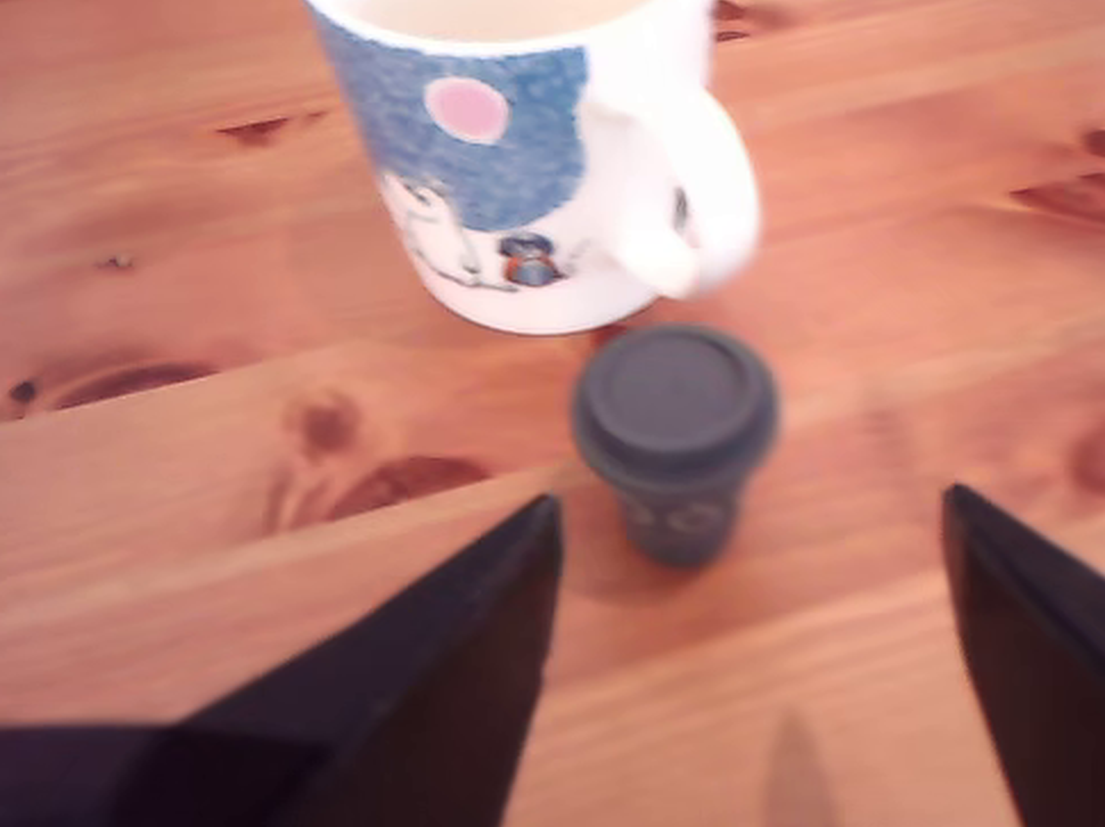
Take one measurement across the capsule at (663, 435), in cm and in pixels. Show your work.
True span ≈ 3.3 cm
Edge pixels: (575, 396), (752, 475)
Apparent span = √((752 − 575)² + (475 − 396)²) = 194 px
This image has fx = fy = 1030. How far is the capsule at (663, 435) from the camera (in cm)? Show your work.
Distance from the camera = focal length × true span / apparent span = 1030 × 3.3 / 194 = 17.5 cm
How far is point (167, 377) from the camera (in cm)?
23.0
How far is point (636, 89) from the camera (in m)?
0.19
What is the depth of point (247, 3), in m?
0.34
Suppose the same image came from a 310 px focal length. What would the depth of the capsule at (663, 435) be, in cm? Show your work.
Distance from the camera = focal length × true span / apparent span = 310 × 3.3 / 194 = 5.3 cm
